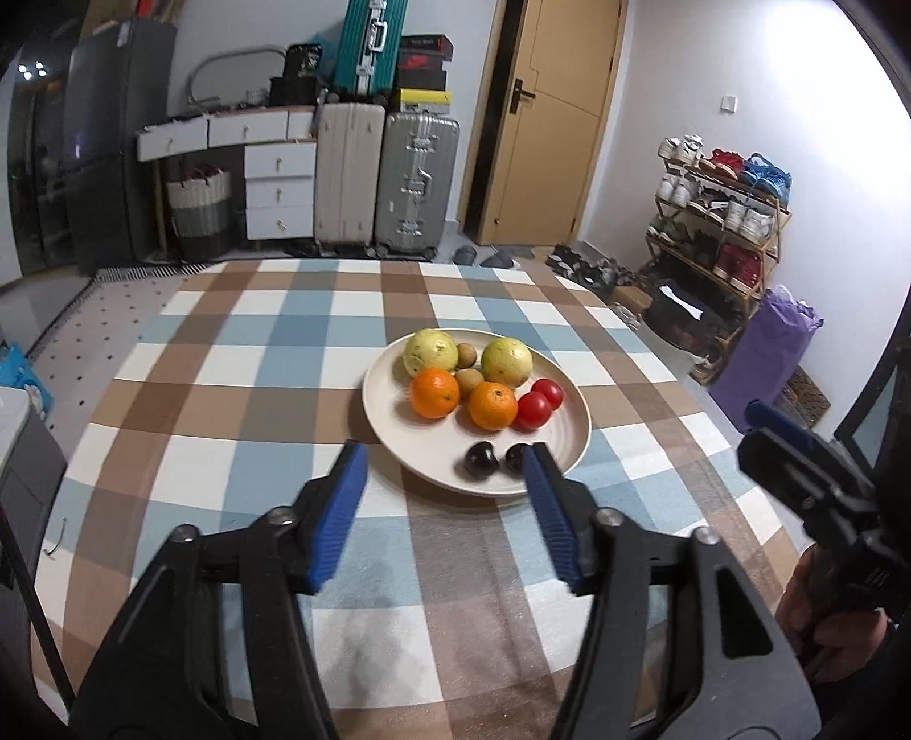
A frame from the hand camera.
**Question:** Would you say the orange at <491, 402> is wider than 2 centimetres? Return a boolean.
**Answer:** true

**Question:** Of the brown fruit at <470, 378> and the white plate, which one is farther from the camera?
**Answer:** the brown fruit

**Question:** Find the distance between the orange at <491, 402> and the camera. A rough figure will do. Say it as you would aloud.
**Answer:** thirty-two centimetres

